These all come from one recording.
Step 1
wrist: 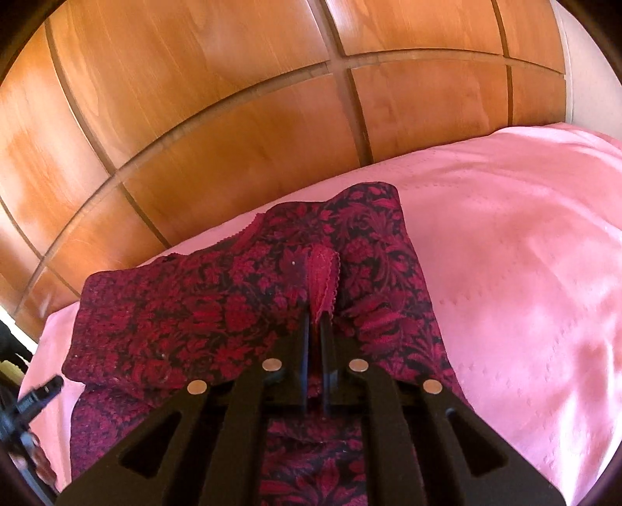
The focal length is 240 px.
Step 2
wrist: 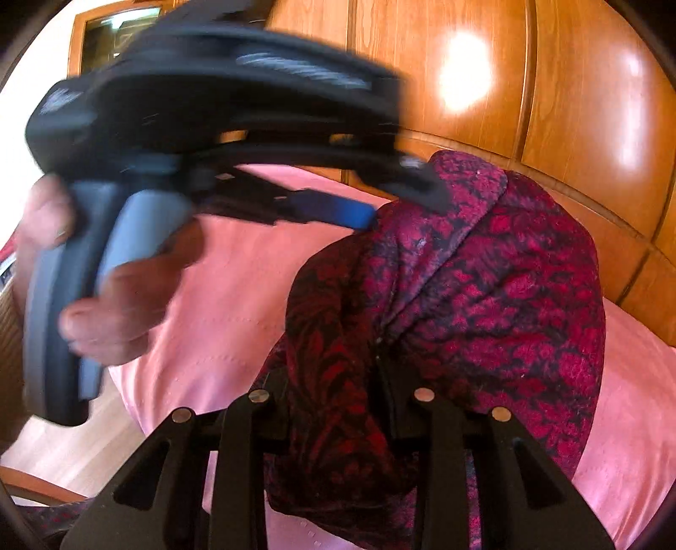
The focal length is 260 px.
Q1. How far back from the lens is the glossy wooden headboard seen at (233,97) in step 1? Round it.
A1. 0.25 m

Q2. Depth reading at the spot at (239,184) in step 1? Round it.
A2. 0.35 m

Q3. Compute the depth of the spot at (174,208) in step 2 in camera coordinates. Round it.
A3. 0.08 m

